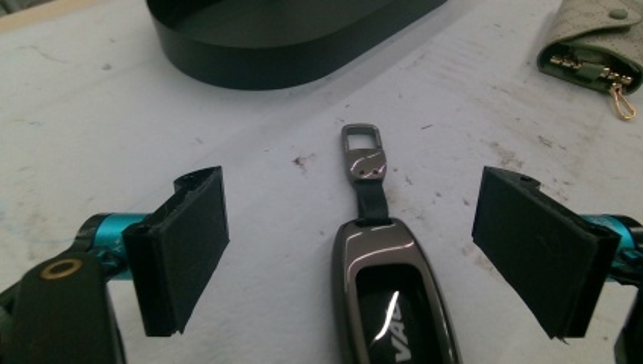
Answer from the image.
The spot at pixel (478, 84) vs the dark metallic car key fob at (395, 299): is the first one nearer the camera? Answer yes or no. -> no
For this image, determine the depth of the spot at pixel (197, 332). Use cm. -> 12.4
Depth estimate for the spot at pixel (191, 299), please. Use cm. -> 7.9
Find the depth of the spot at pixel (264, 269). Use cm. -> 14.0
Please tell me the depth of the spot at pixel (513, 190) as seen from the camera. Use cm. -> 8.6
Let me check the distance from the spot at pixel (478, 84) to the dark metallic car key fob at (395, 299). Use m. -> 0.170
